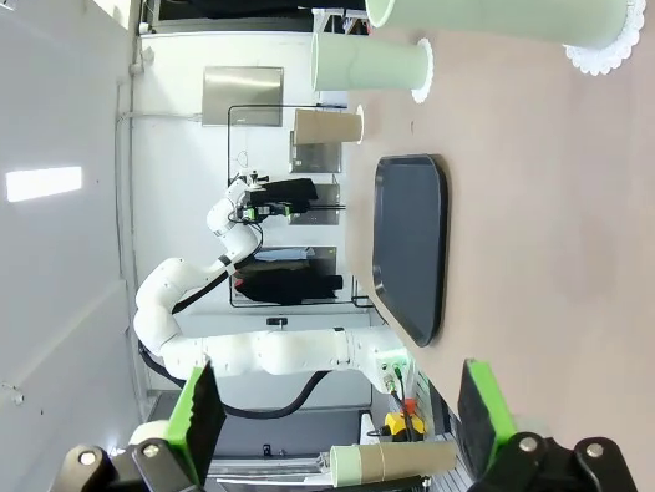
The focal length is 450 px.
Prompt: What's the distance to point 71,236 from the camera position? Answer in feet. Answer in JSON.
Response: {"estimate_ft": 9.9}

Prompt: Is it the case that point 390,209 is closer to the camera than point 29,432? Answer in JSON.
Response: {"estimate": true}

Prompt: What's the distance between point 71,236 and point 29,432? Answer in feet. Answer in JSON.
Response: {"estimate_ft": 4.9}

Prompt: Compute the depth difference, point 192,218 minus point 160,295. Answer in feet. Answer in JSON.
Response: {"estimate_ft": 10.6}

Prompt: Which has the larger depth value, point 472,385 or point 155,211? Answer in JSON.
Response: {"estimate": "point 155,211"}

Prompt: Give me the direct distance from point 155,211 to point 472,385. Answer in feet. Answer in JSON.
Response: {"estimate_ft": 15.1}

